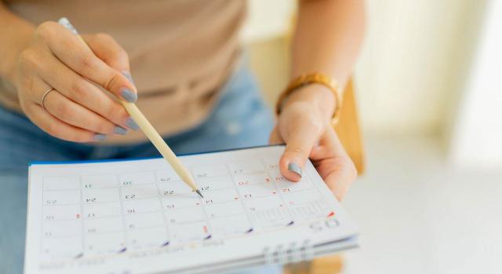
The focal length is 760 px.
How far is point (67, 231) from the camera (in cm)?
54.5
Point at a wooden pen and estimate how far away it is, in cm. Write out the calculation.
Pixel: (147, 129)
Edges: (61, 19), (201, 196)
Apparent size = √((201 − 61)² + (196 − 19)²) = 226 px
Actual size ≈ 17.3 cm
Depth = focal length × actual size / apparent size = 760 × 17.3 / 226 = 58.2 cm
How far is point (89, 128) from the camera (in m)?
0.598
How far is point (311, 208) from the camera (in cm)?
56.9
